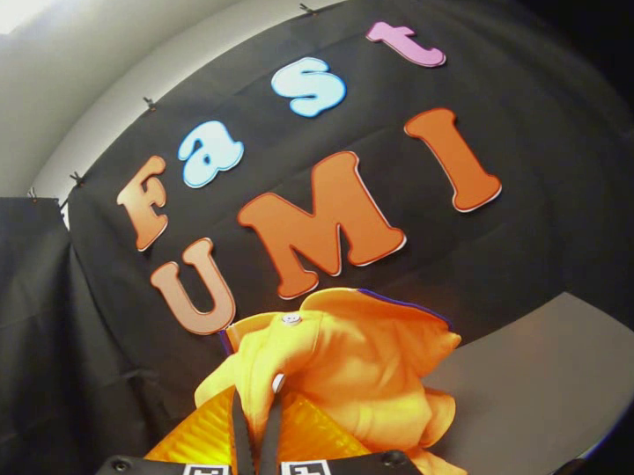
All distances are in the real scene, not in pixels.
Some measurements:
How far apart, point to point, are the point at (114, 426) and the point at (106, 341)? 42.5 centimeters.
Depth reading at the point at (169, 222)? 95.6 centimeters.
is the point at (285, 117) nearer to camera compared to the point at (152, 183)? Yep.
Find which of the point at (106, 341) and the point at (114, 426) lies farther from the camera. The point at (106, 341).
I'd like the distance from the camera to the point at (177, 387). 90.0 centimeters.
